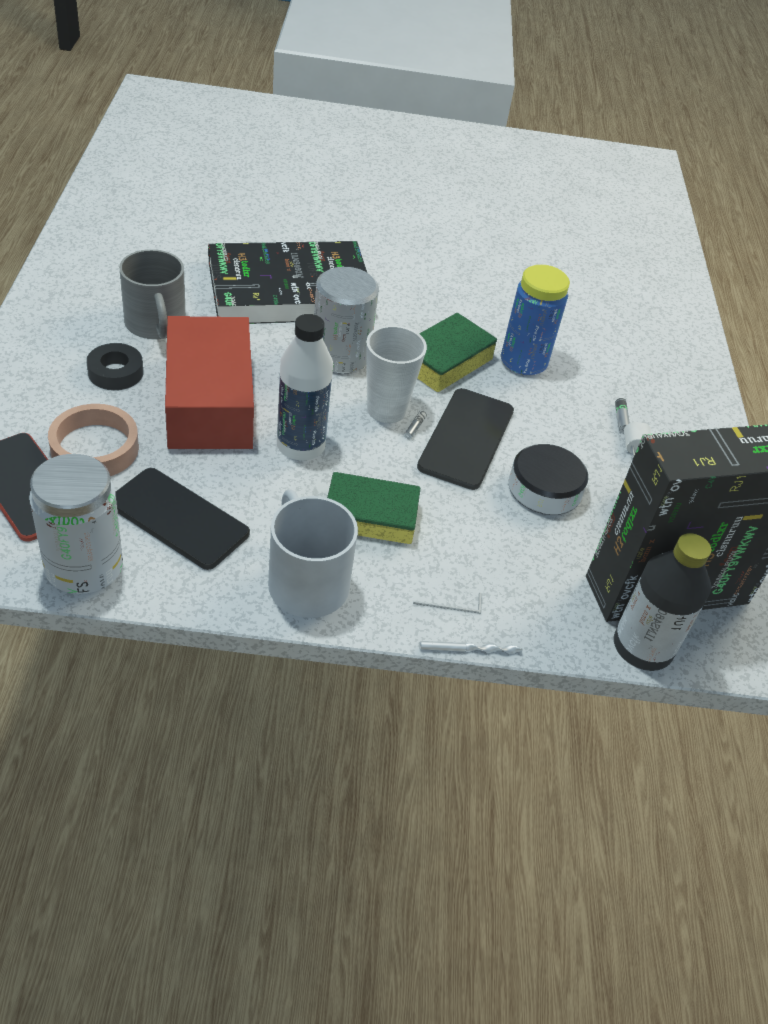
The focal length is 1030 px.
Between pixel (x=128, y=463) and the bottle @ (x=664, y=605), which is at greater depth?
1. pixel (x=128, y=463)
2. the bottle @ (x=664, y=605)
1. pixel (x=128, y=463)
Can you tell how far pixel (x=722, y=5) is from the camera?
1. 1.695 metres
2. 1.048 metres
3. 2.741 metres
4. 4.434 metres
4. 4.434 metres
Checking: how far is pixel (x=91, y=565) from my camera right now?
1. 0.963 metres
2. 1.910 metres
1. 0.963 metres
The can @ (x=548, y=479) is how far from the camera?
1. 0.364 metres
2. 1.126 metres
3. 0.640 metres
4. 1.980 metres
2. 1.126 metres
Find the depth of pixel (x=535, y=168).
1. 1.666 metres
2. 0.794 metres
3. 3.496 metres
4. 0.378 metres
1. 1.666 metres
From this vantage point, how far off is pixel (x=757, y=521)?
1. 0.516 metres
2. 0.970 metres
2. 0.970 metres
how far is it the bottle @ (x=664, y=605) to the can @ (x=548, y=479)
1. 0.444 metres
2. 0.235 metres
2. 0.235 metres
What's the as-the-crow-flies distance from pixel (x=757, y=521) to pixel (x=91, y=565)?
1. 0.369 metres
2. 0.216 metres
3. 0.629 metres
3. 0.629 metres
